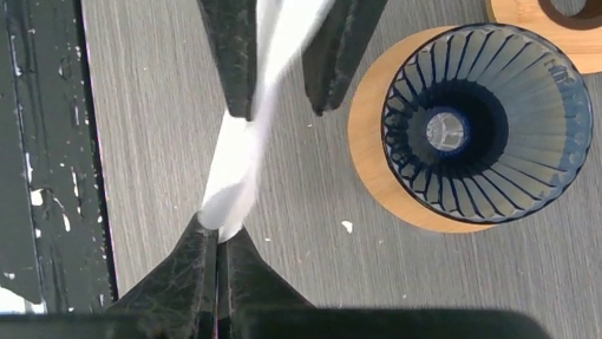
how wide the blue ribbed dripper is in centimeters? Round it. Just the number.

10

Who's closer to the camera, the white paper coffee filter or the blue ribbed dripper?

white paper coffee filter

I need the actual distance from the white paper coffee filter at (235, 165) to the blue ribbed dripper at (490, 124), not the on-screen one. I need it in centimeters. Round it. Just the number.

22

